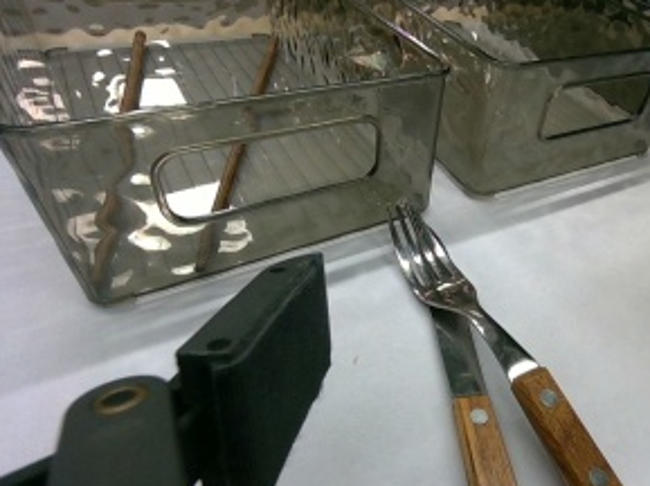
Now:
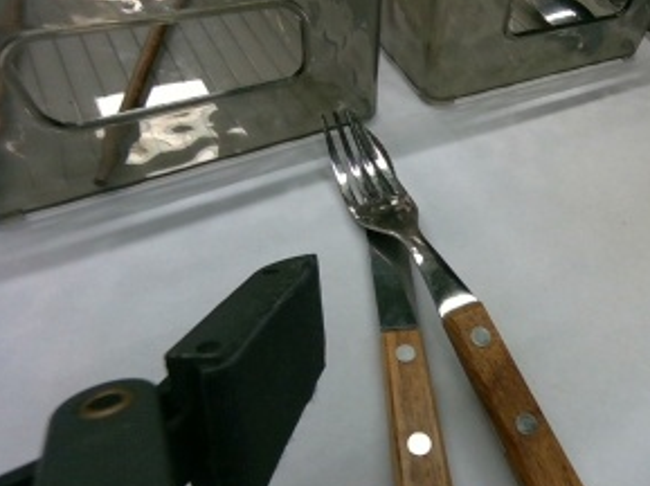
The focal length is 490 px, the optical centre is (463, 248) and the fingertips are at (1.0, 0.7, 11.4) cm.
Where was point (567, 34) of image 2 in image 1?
[590, 137]
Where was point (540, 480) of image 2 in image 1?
out of view
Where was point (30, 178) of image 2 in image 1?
[143, 266]
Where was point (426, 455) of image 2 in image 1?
out of view
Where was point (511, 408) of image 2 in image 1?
[583, 464]
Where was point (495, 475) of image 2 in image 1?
out of view
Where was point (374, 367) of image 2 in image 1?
[450, 431]
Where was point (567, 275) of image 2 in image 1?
[614, 345]
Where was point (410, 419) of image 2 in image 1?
[490, 476]
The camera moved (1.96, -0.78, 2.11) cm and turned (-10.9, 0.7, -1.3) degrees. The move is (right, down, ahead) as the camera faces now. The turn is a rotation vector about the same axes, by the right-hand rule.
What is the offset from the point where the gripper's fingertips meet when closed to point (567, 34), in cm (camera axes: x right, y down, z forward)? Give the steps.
In image 1: (590, 137)
Lens distortion: small
Corrected for the turn = (590, 137) rotated by (10.9, -0.7, 1.3) degrees = (595, 37)
Parallax in x = 595 − 567 = 28 px
Pixels from centre = 595 − 463 = 132 px
Depth = (focal length × move right − pixels from centre × move ahead) ÷ parallax = (490 × 1.96 − 132 × 2.11) ÷ 28 = (960.4 − 278.52) ÷ 28 = 681.88 ÷ 28 = 24.4 cm
Right of the camera = (x − centre x) × depth ÷ focal length = (567 − 463) × 24.4 ÷ 490 = 5.2 cm
Down from the camera = (y − centre y) × depth ÷ focal length = (34 − 248) × 24.4 ÷ 490 = -10.7 cm
Offset = (right, down, depth) − fingertips = (5.2, -10.7, 24.4) − (1.0, 0.7, 11.4) = (4.2, -11.4, 13.0) cm
Would closing now pinch that exact spot? no
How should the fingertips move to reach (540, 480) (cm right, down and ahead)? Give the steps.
In image 1: out of view, so can't triangulate
Depth ≈ 12.6 cm
Right of the camera = (x − centre x) × depth ÷ focal length = (540 − 463) × 12.6 ÷ 490 = 2.0 cm
Down from the camera = (y − centre y) × depth ÷ focal length = (480 − 248) × 12.6 ÷ 490 = 6.0 cm
Offset = (right, down, depth) − fingertips = (2.0, 6.0, 12.6) − (1.0, 0.7, 11.4) = (1.0, 5.3, 1.2) cm
Would closing now pinch that exact spot? no
